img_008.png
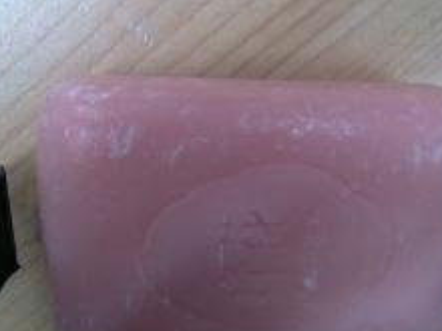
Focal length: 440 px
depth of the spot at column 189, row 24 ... 90 mm
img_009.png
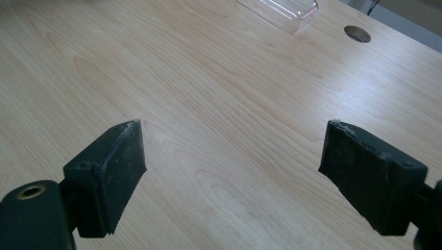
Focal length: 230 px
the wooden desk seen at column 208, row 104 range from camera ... 261 mm
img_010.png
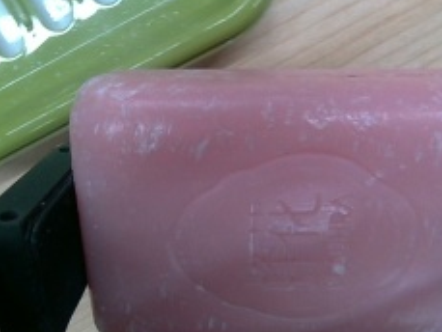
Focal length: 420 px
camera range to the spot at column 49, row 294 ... 71 mm
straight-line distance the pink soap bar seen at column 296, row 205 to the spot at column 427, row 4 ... 112 mm
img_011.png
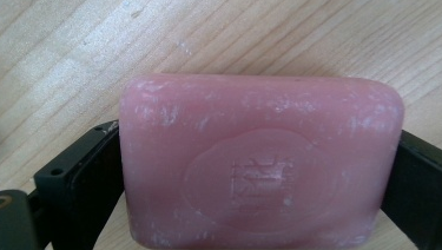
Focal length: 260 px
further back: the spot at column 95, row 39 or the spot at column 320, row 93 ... the spot at column 95, row 39
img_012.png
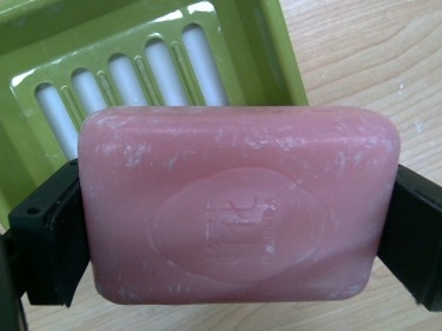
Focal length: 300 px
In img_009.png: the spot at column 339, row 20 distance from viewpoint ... 420 mm
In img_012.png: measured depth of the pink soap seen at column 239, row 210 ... 70 mm
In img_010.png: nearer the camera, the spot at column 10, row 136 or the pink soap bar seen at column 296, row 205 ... the pink soap bar seen at column 296, row 205
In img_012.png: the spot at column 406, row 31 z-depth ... 154 mm
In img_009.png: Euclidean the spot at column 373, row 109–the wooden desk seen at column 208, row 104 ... 221 mm
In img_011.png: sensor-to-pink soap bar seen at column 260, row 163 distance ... 64 mm
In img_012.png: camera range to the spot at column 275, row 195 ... 69 mm
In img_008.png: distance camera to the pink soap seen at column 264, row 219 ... 63 mm
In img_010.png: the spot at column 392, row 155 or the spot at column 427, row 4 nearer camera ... the spot at column 392, row 155
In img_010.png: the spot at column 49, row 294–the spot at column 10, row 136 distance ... 59 mm
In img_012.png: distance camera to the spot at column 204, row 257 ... 73 mm
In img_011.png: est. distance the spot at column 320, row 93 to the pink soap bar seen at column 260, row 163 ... 22 mm
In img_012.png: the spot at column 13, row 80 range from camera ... 122 mm
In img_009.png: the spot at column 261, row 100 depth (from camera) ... 277 mm
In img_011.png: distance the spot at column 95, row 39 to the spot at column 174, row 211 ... 62 mm
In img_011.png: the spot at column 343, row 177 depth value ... 66 mm
